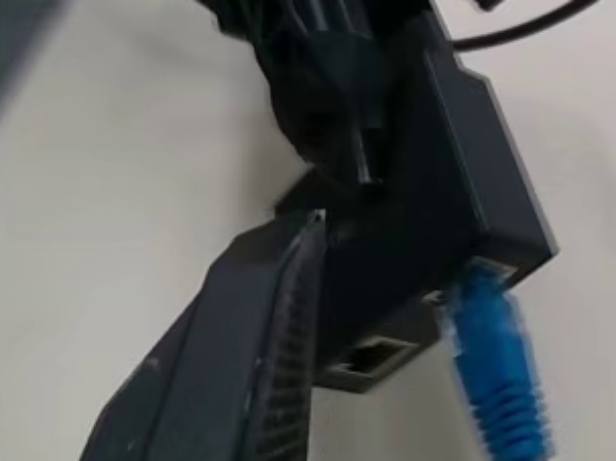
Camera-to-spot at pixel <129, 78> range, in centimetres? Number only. 30.6
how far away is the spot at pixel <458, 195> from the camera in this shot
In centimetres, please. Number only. 13.1
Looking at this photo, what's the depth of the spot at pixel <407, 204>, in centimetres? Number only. 14.0
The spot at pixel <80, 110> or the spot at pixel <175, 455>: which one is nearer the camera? spot at pixel <175, 455>
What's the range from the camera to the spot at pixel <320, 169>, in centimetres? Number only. 16.0
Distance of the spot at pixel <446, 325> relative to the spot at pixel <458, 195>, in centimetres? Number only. 2.6
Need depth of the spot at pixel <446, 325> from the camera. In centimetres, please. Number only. 14.4
